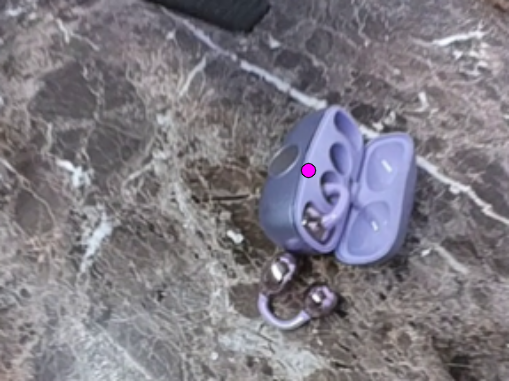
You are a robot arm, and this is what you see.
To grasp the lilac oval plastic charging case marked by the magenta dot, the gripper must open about 5.7 centimetres.
